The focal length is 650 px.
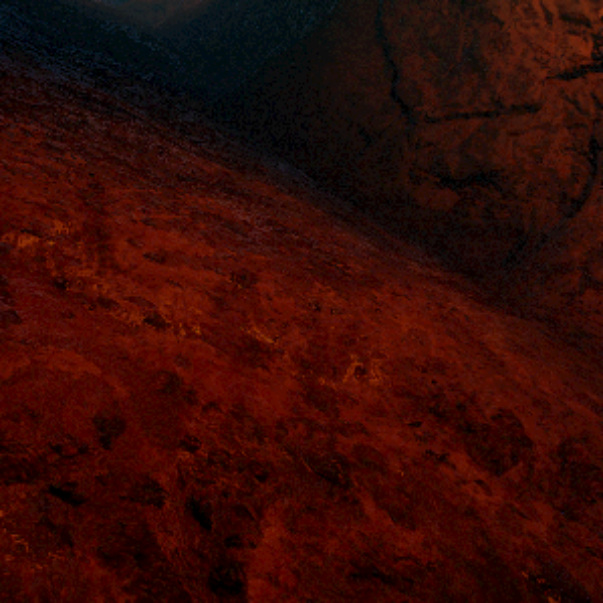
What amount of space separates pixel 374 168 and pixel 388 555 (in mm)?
4006

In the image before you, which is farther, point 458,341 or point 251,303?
point 458,341

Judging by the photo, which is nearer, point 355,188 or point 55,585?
point 55,585

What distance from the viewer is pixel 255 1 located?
28.1 feet

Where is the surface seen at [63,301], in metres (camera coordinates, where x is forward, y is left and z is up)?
(1.89, 0.72, 0.01)

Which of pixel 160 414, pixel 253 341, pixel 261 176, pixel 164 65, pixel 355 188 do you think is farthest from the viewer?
pixel 164 65

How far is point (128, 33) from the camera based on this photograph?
7491 millimetres

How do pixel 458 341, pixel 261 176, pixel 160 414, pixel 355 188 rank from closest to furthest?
1. pixel 160 414
2. pixel 458 341
3. pixel 261 176
4. pixel 355 188

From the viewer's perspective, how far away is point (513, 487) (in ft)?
7.24

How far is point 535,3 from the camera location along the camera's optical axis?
4840mm

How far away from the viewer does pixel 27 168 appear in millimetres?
2637

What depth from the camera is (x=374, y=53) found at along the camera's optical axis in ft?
18.9

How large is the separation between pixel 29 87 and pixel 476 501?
336 cm

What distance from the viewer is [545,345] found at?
3.31m

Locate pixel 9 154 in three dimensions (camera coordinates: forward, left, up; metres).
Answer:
(2.69, 1.31, 0.66)

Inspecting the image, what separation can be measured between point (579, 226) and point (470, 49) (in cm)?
201

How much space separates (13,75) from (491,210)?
3.48 metres

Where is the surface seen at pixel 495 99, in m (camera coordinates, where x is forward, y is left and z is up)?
(5.01, -1.48, 1.59)

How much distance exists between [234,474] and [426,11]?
16.8ft

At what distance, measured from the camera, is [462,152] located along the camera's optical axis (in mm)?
4979

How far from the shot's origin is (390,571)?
5.31ft

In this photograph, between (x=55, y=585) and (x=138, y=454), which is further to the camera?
(x=138, y=454)

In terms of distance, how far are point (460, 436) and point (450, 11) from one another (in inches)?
174
